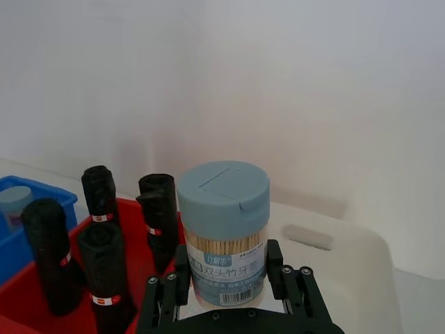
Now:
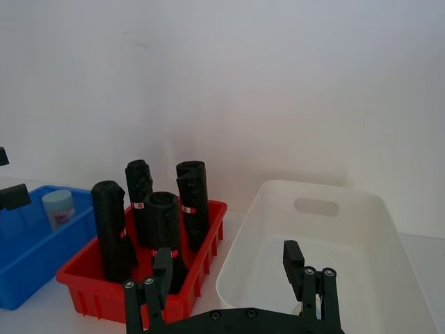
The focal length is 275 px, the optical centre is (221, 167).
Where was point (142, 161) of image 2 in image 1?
[103, 167]
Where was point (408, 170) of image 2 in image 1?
[428, 204]
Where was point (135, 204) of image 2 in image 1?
[94, 217]
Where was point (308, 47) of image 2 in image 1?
[319, 39]
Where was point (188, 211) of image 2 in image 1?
[153, 232]
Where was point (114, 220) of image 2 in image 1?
[51, 248]
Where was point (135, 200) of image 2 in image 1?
[94, 212]
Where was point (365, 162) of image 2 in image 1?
[375, 188]
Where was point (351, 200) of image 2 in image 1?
[351, 237]
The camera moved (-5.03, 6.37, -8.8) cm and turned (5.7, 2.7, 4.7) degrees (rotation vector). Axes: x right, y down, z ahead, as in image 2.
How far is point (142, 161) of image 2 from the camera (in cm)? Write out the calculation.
Match in image 1: (103, 167)
Lens distortion: small
Without the rotation = (103, 167) rotated by (-5.7, -2.7, -4.7) degrees = (88, 205)
Shift in x = 88 − 142 = -54 px
Pixels from centre = 88 − 221 = -133 px
Depth = (focal length × move right − pixels from centre × move ahead) / shift = (275 × (-5.03) − (-133) × (-8.8)) / (-54) = (-1383.25 − 1170.4) / (-54) = -2553.65 / (-54) = 47.3 cm
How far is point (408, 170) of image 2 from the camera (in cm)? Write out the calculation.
Match in image 1: (428, 204)
Lens distortion: small
Without the rotation = (428, 204) rotated by (-5.7, -2.7, -4.7) degrees = (415, 214)
Shift in y = 214 − 170 = 44 px
Pixels from centre = 214 − 167 = 47 px
Depth = (focal length × move down − pixels from centre × move ahead) / shift = (275 × 6.37 − 47 × (-8.8)) / 44 = (1751.75 − (-413.6)) / 44 = 2165.35 / 44 = 49.2 cm
